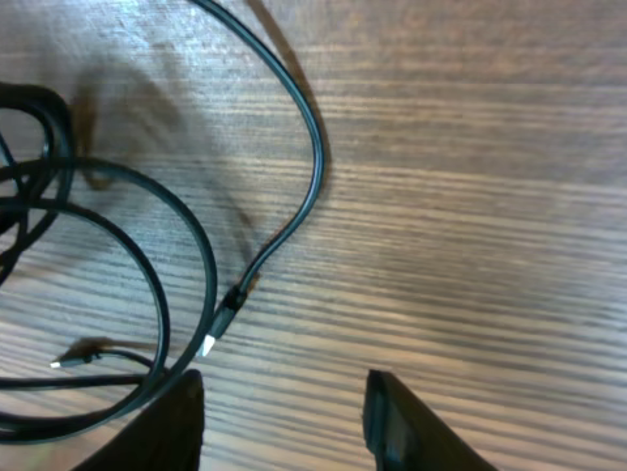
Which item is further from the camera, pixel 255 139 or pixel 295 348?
pixel 295 348

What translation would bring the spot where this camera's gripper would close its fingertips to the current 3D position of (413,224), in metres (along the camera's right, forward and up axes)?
(0.037, 0.042, 0.038)

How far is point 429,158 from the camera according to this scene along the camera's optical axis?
0.127m

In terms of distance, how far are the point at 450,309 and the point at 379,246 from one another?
0.033m

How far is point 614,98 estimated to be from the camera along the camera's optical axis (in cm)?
11.0

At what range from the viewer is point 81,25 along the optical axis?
132mm

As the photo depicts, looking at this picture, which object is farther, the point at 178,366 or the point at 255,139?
the point at 178,366

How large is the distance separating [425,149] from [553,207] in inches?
1.57

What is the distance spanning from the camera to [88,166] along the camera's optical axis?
148 mm

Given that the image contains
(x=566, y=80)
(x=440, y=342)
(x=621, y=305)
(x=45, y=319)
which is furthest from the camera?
(x=45, y=319)

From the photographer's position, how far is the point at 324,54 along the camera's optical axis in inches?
4.73

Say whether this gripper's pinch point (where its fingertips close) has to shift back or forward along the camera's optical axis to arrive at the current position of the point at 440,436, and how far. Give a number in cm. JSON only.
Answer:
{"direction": "back", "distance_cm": 2.9}

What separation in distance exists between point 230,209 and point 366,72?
0.065 m

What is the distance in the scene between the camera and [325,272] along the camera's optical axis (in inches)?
5.99

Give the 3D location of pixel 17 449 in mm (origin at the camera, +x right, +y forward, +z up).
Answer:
(-197, 269, -142)

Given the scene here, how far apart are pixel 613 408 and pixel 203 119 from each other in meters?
0.170

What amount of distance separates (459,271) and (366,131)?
5.5 centimetres

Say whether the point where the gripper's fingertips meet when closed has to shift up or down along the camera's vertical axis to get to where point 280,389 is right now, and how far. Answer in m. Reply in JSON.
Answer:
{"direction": "down", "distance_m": 0.032}

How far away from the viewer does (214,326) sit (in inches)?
6.60

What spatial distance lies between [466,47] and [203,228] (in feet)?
0.338

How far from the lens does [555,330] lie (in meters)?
0.142

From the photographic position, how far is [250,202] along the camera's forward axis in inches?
5.76

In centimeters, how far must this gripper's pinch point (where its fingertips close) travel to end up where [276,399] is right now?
10.0

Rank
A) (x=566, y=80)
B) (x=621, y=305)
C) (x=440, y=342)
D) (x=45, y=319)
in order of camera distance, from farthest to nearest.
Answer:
(x=45, y=319), (x=440, y=342), (x=621, y=305), (x=566, y=80)

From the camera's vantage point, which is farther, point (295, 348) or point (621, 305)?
point (295, 348)

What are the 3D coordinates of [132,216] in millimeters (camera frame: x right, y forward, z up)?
(-71, 161, 7)

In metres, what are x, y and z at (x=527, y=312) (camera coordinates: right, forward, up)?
(0.069, 0.141, -0.025)
